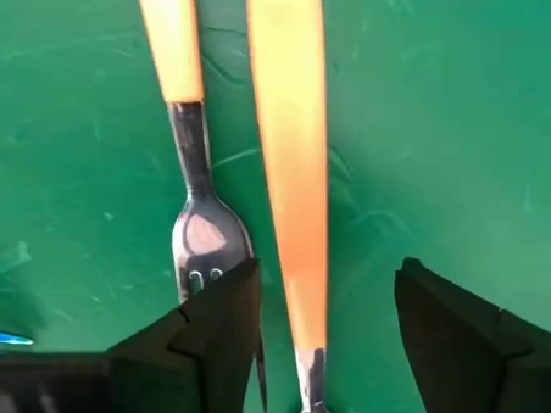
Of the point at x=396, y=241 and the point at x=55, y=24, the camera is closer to the point at x=55, y=24.
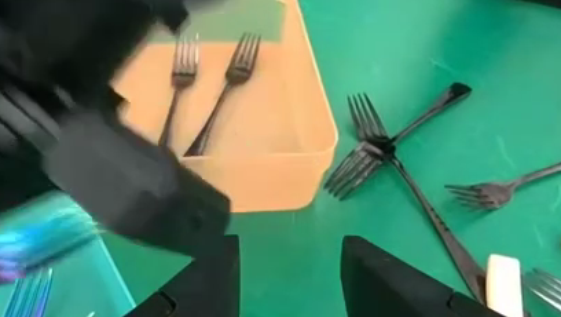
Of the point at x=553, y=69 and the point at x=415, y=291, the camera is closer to the point at x=415, y=291.
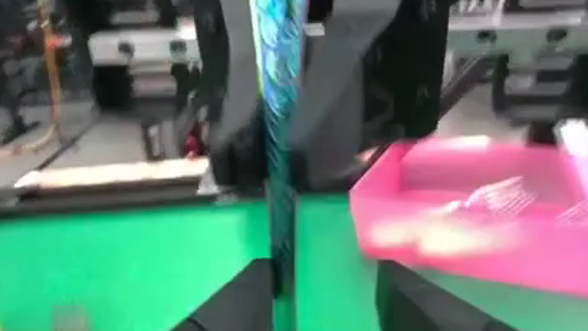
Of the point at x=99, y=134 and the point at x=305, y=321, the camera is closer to the point at x=305, y=321.
